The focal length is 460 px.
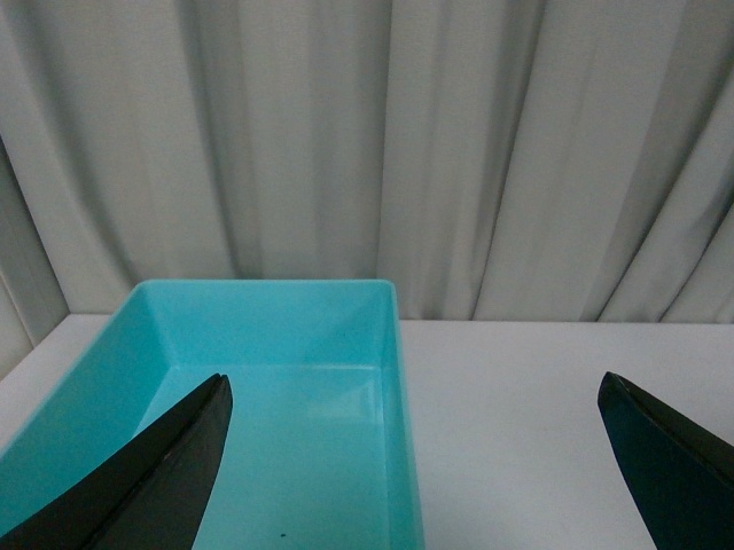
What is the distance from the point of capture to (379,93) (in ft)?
1.39

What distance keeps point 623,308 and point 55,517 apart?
0.60 metres

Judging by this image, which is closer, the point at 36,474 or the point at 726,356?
the point at 36,474

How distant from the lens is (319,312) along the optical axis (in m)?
0.45

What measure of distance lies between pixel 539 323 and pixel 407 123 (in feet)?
0.97

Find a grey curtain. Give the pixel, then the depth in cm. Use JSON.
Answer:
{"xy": [377, 139], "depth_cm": 44.4}

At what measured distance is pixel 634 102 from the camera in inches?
15.96

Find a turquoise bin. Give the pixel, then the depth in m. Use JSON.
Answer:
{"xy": [397, 344], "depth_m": 0.348}

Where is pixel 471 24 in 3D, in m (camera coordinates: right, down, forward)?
(0.088, -0.215, 0.380)

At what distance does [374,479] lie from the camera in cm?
36.5

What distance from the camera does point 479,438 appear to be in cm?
41.0

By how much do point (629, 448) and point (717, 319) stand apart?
60.2cm

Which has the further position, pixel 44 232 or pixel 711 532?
pixel 44 232

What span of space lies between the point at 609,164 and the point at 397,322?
0.26 m

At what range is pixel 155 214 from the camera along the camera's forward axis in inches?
18.73

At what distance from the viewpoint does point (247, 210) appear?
48.4 centimetres

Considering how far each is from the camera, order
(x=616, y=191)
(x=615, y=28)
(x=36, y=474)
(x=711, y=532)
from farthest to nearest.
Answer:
(x=616, y=191), (x=615, y=28), (x=36, y=474), (x=711, y=532)

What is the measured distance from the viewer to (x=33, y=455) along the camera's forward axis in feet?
0.94

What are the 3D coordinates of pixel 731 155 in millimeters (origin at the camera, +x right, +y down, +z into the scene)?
(349, -121, 434)
